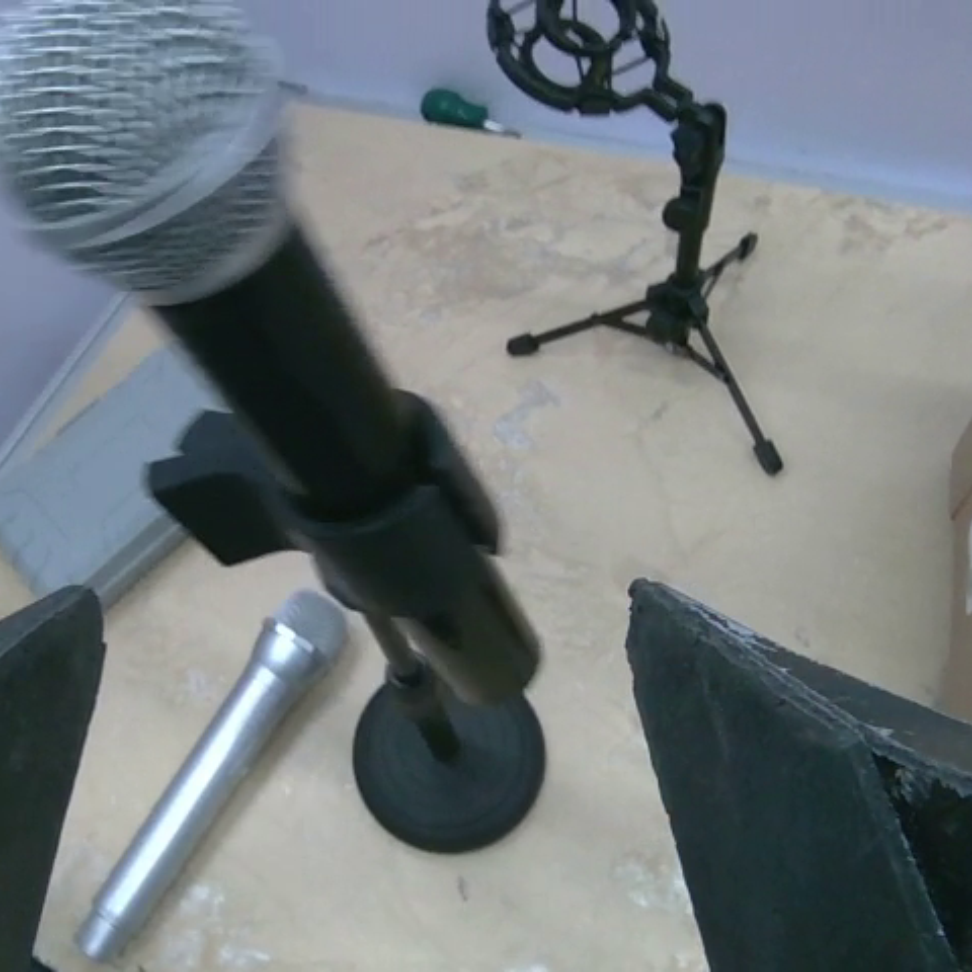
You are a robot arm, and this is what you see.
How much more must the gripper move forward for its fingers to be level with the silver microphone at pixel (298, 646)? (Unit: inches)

8.2 inches

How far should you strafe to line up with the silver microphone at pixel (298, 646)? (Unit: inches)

Left by 1.5 inches

